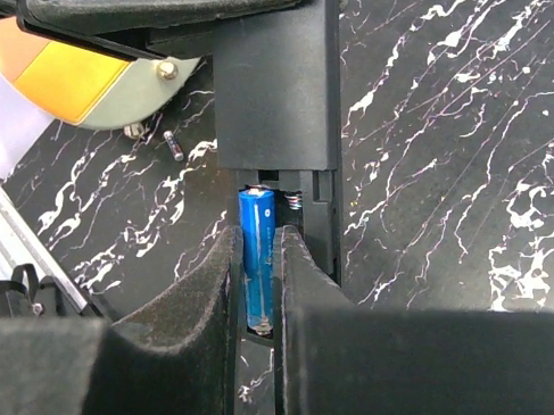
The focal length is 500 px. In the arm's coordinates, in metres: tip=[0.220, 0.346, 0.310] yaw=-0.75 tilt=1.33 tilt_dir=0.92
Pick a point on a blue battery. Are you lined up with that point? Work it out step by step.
Blue battery: pixel (257, 214)
Going straight down, the gripper lands at: (417, 343)
Offset right in the image ~ 0.004 m
Offset up in the image ~ 0.003 m
Image right, in the arm's axes = (cos(yaw), sin(yaw)) = (cos(-0.75), sin(-0.75)) = (0.732, -0.682)
Image up, in the arm's axes = (-sin(yaw), cos(yaw)) = (0.682, 0.732)
Move = offset right * image right + offset up * image up = 0.004 * (0.732, -0.682) + 0.003 * (0.682, 0.732) = (0.005, -0.001) m
New position = tip + move = (0.220, 0.346) + (0.005, -0.001) = (0.225, 0.345) m
Length of the move = sqrt(0.005**2 + (-0.001)**2) = 0.005 m
Lined up (within 0.02 m)? 0.005 < 0.02, so yes
